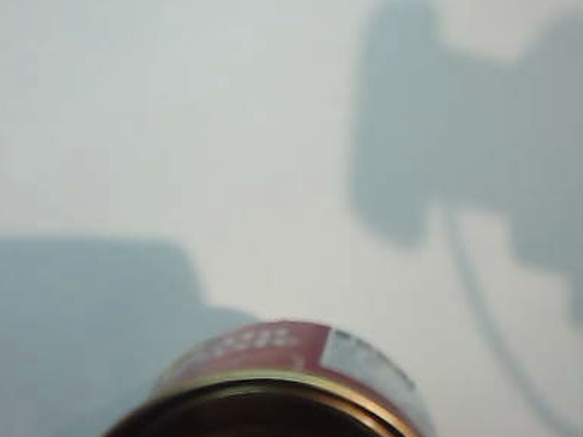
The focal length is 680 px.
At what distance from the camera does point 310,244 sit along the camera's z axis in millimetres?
218

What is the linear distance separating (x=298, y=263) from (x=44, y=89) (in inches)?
3.67

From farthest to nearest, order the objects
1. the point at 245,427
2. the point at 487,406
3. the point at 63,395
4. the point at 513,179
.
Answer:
the point at 513,179, the point at 487,406, the point at 63,395, the point at 245,427

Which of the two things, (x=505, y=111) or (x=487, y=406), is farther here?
(x=505, y=111)

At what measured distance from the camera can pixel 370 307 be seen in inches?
8.53

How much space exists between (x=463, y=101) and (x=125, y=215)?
0.123m

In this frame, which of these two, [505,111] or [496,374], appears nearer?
[496,374]

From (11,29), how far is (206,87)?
60 millimetres

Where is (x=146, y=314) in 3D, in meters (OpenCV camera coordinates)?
(-0.042, 0.028, 0.203)

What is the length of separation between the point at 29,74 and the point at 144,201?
0.052m

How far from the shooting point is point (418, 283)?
0.727 feet

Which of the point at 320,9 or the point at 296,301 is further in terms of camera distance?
the point at 320,9

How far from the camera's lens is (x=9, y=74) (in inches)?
8.33

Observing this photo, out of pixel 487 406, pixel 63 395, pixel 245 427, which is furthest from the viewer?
pixel 487 406

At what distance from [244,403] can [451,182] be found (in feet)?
0.542

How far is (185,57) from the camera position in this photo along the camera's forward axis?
22.4cm

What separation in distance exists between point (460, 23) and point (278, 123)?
0.268 ft

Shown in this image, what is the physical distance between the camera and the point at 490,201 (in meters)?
0.234

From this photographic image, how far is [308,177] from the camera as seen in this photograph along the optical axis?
0.223 metres

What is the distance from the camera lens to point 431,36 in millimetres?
245

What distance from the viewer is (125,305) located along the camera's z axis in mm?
202

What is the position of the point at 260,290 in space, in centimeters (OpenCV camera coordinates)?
(-0.9, 2.2, 21.1)

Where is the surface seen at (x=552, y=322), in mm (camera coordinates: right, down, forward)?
(89, 35, 228)
